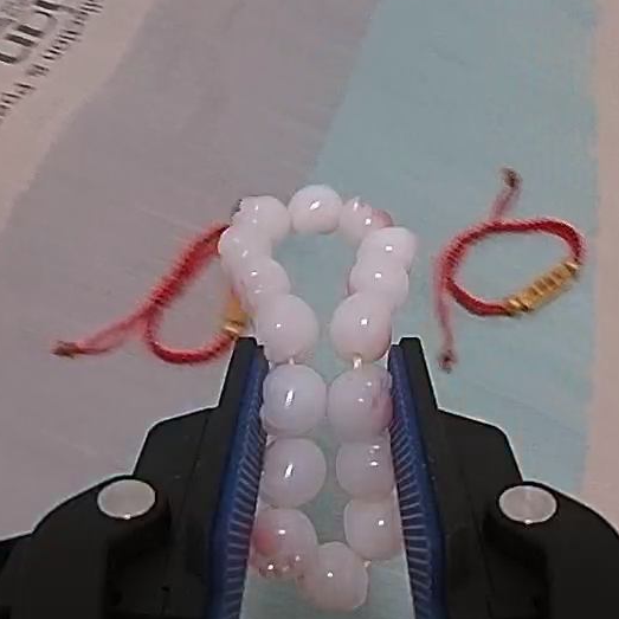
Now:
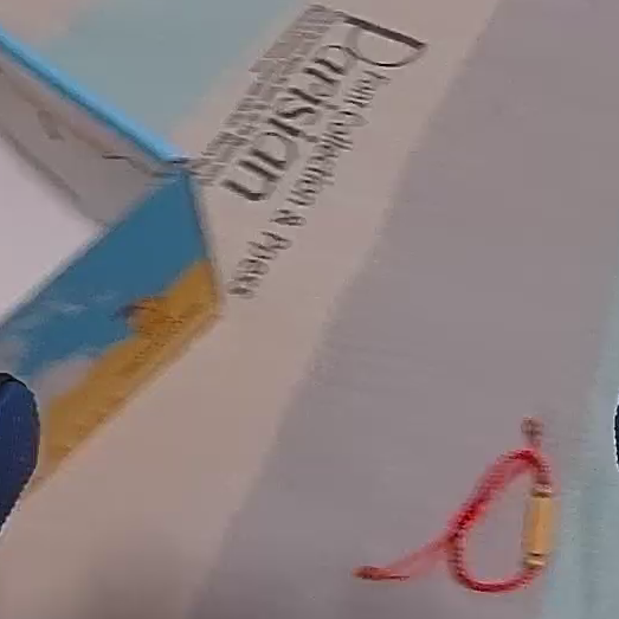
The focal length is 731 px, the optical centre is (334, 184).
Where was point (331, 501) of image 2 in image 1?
[39, 288]
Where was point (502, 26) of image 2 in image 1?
out of view
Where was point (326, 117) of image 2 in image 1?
out of view
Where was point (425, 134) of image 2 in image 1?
out of view
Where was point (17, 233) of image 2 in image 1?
out of view
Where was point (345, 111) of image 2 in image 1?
out of view
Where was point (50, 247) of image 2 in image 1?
out of view
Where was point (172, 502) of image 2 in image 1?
out of view
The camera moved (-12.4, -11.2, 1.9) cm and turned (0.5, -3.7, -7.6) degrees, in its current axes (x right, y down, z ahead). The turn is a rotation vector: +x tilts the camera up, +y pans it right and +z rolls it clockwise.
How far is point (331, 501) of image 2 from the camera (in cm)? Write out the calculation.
In image 1: (39, 288)
Lens distortion: too large to triangulate
Depth by eye ≈ 31.6 cm
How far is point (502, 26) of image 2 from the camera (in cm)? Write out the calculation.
In image 1: out of view, so can't triangulate
Depth by eye ≈ 56.6 cm
